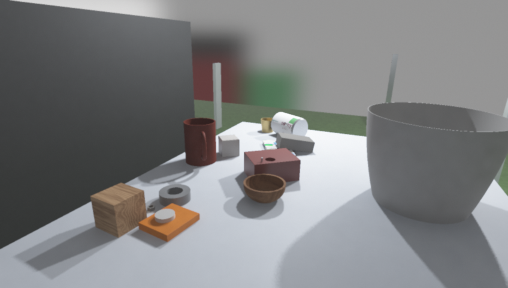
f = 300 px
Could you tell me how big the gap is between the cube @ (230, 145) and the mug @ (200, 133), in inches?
0.7 inches

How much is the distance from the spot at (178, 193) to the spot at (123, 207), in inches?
5.7 inches

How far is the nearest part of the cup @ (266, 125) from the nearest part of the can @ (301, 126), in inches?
0.3 inches

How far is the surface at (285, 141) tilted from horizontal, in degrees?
89°

